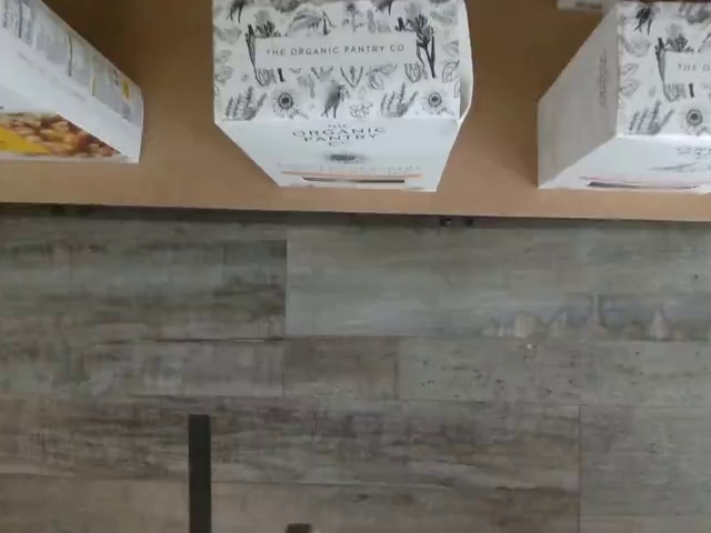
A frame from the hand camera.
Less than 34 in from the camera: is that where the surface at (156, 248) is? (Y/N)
Y.
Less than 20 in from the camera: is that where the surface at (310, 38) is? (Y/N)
Y.
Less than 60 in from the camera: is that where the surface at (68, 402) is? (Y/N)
Y.
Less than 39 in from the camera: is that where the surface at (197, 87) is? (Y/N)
Y.
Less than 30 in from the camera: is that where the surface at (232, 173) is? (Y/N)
Y.
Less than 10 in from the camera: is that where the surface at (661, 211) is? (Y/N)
N.
